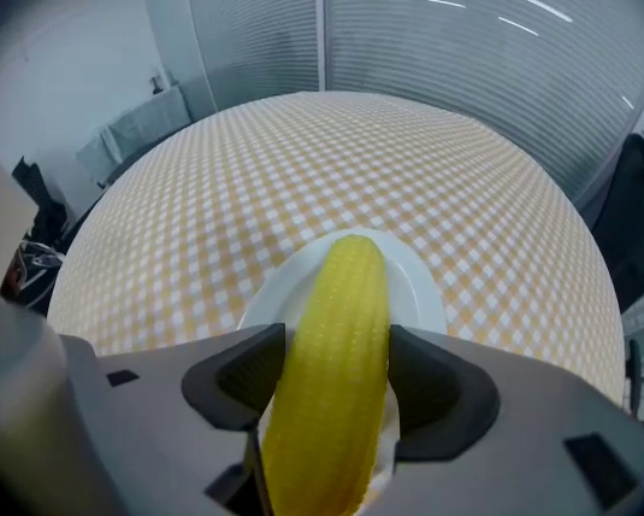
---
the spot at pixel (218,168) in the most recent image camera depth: 0.224m
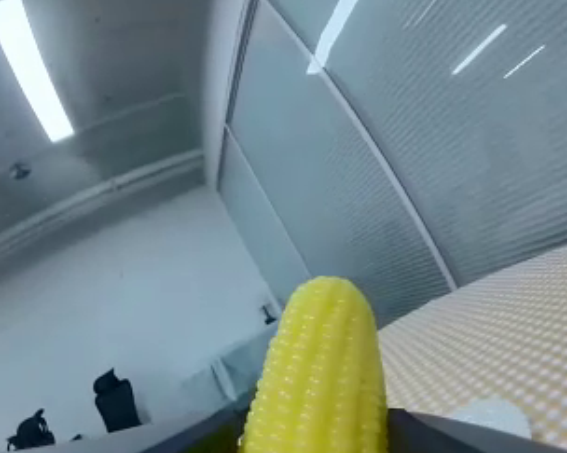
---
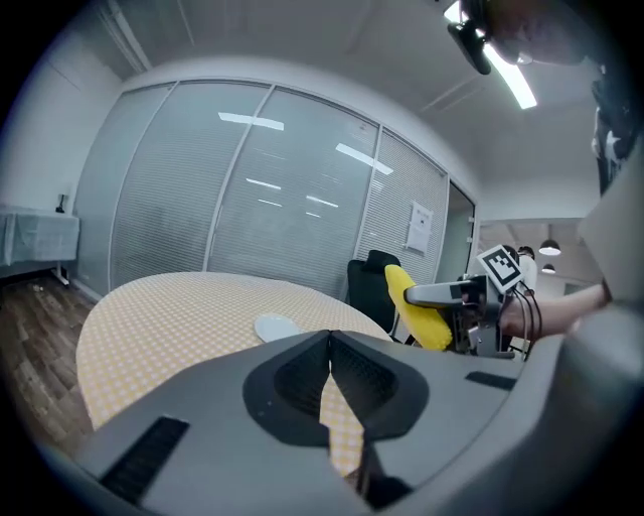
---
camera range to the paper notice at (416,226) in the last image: 1.394m
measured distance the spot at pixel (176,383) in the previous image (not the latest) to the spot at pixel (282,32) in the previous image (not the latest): 2.913m
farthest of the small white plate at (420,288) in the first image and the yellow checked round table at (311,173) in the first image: The yellow checked round table
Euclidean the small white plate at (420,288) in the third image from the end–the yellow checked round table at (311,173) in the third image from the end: 0.170m
